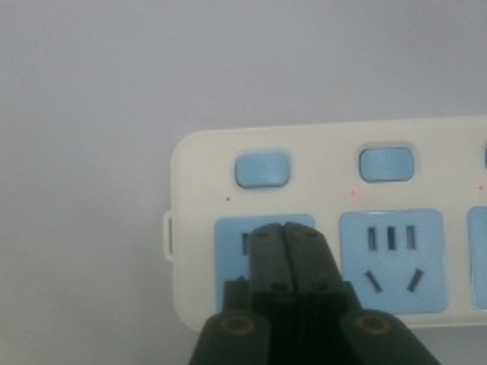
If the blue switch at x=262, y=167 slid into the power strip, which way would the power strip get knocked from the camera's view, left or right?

right

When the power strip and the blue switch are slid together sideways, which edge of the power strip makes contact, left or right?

left

